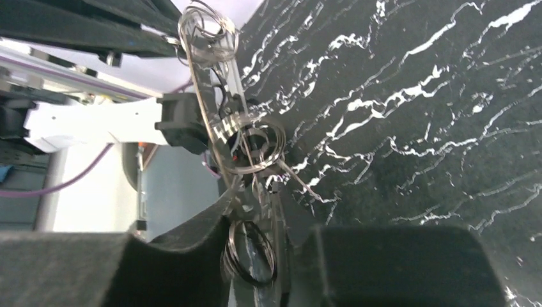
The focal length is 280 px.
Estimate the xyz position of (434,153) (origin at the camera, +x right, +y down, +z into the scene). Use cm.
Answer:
(15.9, -0.3, 26.7)

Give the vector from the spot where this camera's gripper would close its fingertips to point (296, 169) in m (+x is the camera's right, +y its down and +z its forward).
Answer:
(0.044, 0.002, 0.251)

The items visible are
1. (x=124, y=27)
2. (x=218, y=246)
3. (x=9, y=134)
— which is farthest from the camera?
(x=9, y=134)

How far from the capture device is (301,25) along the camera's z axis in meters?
0.46

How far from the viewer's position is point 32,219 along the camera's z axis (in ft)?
6.01

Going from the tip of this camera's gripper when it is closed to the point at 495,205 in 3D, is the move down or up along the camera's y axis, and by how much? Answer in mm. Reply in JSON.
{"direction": "down", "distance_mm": 23}

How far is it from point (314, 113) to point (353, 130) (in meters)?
0.07

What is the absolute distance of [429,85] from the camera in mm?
284

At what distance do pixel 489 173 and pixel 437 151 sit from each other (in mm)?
46

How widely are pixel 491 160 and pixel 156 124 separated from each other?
407 millimetres

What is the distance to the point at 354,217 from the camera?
317 millimetres

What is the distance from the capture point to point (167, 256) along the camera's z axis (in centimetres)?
5.2

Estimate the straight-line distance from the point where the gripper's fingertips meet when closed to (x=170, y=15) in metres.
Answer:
0.15

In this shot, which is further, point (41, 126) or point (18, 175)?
point (18, 175)

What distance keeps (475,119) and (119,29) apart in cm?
29.4

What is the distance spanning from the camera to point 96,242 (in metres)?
0.04

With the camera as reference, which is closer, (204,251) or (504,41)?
(204,251)

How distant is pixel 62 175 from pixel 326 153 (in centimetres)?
233.9

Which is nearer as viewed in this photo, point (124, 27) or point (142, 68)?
point (124, 27)

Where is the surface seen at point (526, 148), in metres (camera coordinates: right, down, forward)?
(0.203, -0.006, 0.218)

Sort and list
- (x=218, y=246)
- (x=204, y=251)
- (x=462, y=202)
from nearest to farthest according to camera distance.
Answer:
(x=204, y=251) < (x=218, y=246) < (x=462, y=202)

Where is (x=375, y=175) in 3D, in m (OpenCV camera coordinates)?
(0.116, 0.021, 0.309)

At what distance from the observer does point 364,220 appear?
0.31 metres

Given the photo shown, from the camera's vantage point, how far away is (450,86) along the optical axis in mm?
269

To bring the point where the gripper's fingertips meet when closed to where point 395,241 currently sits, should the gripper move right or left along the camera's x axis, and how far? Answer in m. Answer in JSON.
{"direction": "right", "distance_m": 0.023}

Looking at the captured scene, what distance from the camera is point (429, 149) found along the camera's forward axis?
27.2cm

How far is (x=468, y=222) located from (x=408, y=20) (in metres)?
0.23
